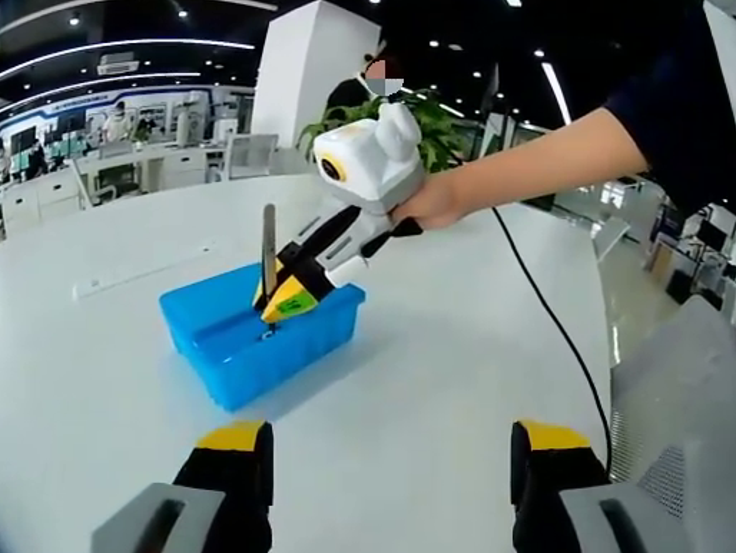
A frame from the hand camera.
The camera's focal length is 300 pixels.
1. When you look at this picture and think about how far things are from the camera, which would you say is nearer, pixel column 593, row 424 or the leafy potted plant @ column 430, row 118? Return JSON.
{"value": "pixel column 593, row 424"}
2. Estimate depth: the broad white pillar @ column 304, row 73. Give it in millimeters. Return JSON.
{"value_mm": 2568}
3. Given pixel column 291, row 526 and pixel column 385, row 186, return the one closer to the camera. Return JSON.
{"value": "pixel column 291, row 526"}
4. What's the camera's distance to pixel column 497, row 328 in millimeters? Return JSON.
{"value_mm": 357}
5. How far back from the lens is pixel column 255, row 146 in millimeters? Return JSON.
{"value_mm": 2290}
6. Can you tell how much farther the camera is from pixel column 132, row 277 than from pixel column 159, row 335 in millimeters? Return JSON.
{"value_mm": 85}
